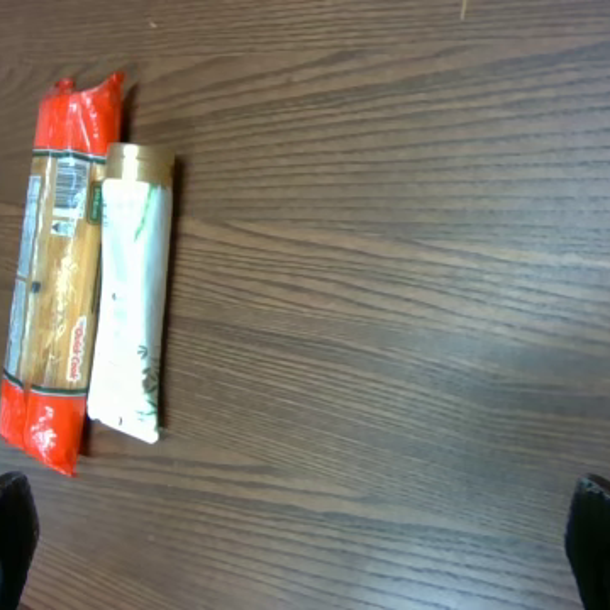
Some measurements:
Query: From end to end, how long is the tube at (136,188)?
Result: 8.3 inches
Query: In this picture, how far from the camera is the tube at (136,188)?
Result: 14.9 inches
